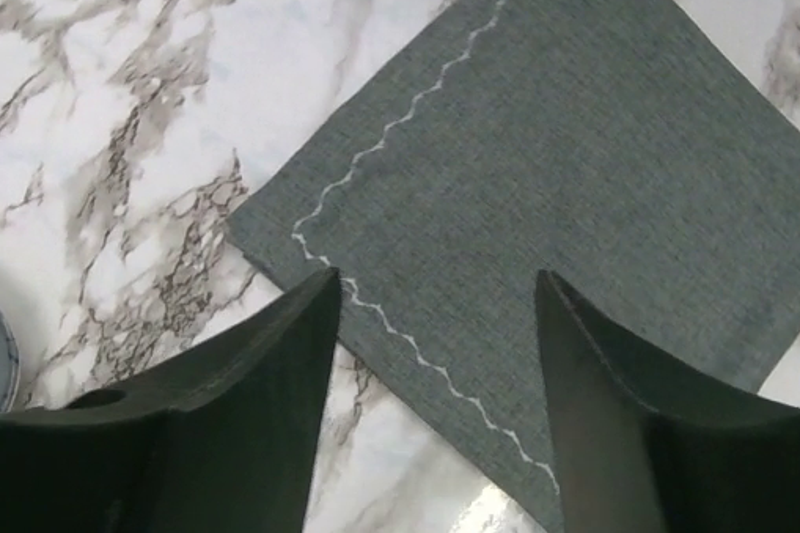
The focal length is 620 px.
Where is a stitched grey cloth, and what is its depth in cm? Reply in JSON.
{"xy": [561, 128], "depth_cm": 33.5}
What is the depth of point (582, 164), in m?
0.33
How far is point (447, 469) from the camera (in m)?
0.30
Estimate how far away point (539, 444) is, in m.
0.30
